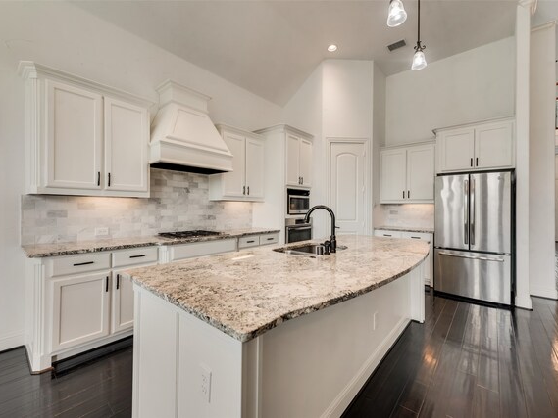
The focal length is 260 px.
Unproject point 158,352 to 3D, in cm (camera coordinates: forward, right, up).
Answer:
(120, -56, -67)

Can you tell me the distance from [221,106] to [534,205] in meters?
4.78

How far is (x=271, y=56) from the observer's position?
408 centimetres

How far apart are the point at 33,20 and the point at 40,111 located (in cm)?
103

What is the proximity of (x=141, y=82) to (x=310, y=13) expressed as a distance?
7.96 feet

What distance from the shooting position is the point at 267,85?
4527 mm

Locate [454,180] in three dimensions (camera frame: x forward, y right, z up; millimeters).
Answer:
(3787, 2475, 402)

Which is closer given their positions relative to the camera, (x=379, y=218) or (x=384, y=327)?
(x=384, y=327)

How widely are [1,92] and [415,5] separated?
462 cm

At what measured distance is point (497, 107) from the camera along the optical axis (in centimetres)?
415

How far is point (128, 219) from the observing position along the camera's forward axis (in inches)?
116

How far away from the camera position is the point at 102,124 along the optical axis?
2457mm

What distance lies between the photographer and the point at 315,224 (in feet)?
14.9

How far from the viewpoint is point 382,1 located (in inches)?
135

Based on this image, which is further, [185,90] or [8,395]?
[185,90]

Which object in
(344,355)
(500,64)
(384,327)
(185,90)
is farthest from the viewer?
(500,64)

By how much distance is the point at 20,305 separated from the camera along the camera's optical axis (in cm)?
232

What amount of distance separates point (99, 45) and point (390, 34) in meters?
3.91

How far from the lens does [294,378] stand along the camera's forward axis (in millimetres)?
1193

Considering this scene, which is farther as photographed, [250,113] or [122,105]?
[250,113]

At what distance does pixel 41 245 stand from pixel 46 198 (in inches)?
17.4

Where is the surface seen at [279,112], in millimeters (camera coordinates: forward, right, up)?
(5072, -15, 1875)

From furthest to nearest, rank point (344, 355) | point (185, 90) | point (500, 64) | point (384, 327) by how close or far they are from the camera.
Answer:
point (500, 64) > point (185, 90) > point (384, 327) > point (344, 355)
